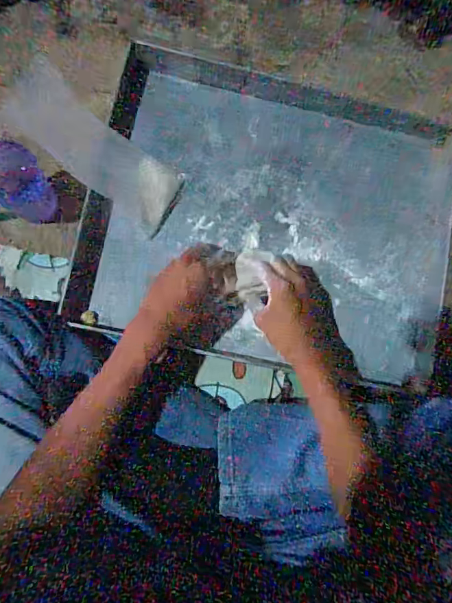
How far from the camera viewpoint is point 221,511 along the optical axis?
45.4 cm

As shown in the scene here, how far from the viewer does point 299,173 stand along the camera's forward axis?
635 mm

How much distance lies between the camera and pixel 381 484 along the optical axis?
0.428 m

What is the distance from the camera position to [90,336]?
502mm

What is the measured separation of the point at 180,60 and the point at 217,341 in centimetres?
41.7

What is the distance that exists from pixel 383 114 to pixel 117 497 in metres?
0.623

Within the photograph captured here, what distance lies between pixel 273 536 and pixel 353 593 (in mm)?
90

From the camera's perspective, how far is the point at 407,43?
57.9cm

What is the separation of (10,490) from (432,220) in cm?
63.0

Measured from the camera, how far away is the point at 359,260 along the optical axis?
629 mm

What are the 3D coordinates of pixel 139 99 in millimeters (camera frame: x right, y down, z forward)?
(-123, -288, 596)

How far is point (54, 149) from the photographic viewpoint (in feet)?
1.833

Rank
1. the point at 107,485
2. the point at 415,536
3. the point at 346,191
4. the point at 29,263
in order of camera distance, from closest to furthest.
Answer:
the point at 415,536 → the point at 107,485 → the point at 29,263 → the point at 346,191

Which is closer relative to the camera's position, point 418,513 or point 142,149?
point 418,513

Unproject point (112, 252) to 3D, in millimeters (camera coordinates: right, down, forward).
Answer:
(-160, -69, 590)

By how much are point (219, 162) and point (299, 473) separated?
0.442 meters

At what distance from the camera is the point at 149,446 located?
0.478 metres

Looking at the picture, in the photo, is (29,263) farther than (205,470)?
Yes

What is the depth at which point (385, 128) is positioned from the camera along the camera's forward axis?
2.020ft

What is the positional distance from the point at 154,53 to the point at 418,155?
0.411 m

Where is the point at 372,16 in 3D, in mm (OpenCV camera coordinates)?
(205, -400, 584)

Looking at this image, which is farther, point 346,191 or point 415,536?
point 346,191

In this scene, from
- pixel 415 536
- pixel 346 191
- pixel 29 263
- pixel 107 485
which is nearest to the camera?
pixel 415 536
